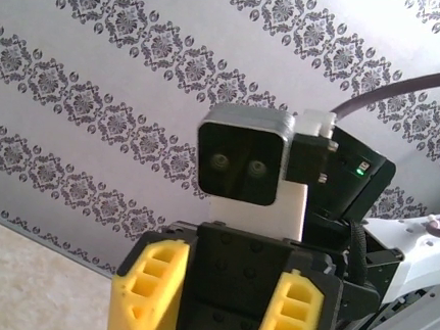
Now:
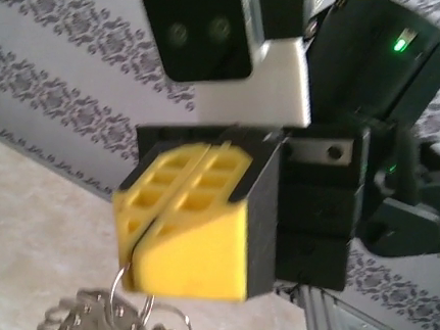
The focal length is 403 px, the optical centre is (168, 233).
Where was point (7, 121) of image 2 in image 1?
out of view
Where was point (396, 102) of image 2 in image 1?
moved
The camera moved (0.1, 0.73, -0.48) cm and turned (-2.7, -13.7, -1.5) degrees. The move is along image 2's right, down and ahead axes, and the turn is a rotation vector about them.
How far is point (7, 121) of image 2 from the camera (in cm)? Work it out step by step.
In image 1: out of view, so can't triangulate
Depth by eye ≈ 71.9 cm
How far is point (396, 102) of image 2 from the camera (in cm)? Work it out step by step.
In image 1: it moved, so can't triangulate
Depth by eye ≈ 21.3 cm
